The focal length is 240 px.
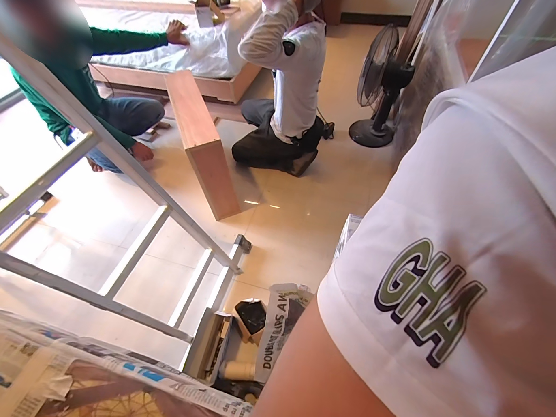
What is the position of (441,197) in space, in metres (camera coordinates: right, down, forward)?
(0.067, -0.005, 0.100)

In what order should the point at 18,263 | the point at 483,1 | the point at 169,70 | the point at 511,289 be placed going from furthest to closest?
the point at 169,70
the point at 483,1
the point at 18,263
the point at 511,289

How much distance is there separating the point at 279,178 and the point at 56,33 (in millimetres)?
1339

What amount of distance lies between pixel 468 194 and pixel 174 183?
5.120ft

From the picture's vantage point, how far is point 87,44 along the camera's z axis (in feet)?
4.309

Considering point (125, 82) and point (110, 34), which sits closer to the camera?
point (110, 34)

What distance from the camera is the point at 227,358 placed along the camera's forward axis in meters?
0.912

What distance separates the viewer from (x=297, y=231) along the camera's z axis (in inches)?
51.30

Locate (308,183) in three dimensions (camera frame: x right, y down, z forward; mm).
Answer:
(186, -156, 1497)

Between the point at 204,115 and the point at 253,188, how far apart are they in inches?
24.10

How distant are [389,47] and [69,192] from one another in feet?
6.563

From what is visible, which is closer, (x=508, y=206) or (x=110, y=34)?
(x=508, y=206)

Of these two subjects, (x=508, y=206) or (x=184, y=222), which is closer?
(x=508, y=206)

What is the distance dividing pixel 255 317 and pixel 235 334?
10.0cm

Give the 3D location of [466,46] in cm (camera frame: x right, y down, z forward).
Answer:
(66.0, -56.8, 85.2)

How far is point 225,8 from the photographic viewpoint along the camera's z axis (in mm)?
1552

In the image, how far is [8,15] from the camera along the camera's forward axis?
1071mm

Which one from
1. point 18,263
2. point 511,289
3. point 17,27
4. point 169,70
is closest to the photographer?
point 511,289

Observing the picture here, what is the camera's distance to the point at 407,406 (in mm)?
98

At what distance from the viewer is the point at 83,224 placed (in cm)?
140.7

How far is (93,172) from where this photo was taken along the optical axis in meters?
1.581

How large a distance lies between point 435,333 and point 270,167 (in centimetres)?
147.2

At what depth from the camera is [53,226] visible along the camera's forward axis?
4.542ft
